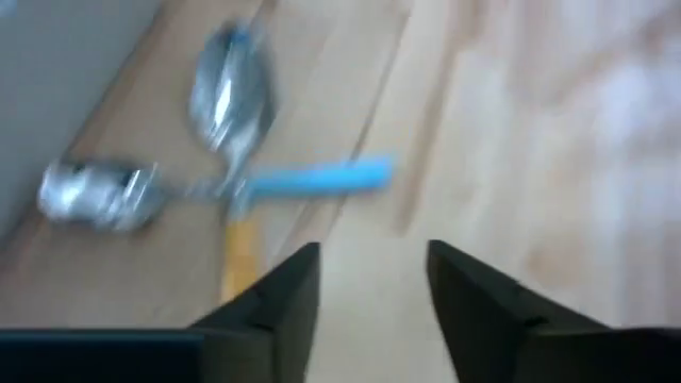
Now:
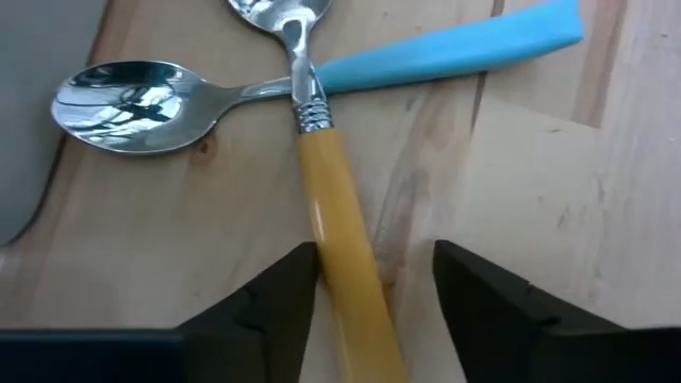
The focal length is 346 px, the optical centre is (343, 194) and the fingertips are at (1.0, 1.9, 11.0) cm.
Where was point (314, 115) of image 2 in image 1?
[238, 209]
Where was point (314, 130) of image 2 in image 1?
[236, 221]
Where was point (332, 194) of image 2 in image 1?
[241, 271]
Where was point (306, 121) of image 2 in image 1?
[233, 213]
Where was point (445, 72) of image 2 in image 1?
[321, 190]
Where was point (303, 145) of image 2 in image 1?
[227, 232]
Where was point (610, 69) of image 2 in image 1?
[416, 202]
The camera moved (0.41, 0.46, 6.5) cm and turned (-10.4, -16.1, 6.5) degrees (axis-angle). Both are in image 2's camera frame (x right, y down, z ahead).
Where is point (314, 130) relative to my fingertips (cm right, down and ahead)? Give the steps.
Match in image 1: (236, 221)
Lens distortion: small
Corrected for the turn = (236, 221) rotated by (10.4, 16.1, -6.5) degrees = (337, 164)
Disparity in y = 164 - 130 = 34 px
Pixels from centre = 164 - 194 = -30 px
Depth = (focal length · move down - pixels from centre · move ahead) / disparity = (346 · 0.46 - (-30) · 6.5) / 34 = (159.16 - (-195)) / 34 = 354.16 / 34 = 10.4 cm
Right of the camera = (x - centre x) · depth / focal length = (314 - 343) · 10.4 / 346 = -0.9 cm
Down from the camera = (y - centre y) · depth / focal length = (130 - 194) · 10.4 / 346 = -1.9 cm
From the fingertips = (right, down, depth) - fingertips = (-0.9, -1.9, 10.4) - (1.0, 1.9, 11.0) = (-1.9, -3.8, -0.6) cm
Between the fingers? no
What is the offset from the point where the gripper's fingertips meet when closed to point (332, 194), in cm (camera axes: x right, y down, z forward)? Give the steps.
Match in image 1: (241, 271)
Lens distortion: small, but the point shifts too little to triangulate reliably
Depth by eye ≈ 9.9 cm
Right of the camera = (x - centre x) · depth / focal length = (332 - 343) · 9.9 / 346 = -0.3 cm
Down from the camera = (y - centre y) · depth / focal length = (194 - 194) · 9.9 / 346 = 0.0 cm
From the fingertips = (right, down, depth) - fingertips = (-0.3, 0.0, 9.9) - (1.0, 1.9, 11.0) = (-1.3, -1.9, -1.1) cm
Between the fingers? no
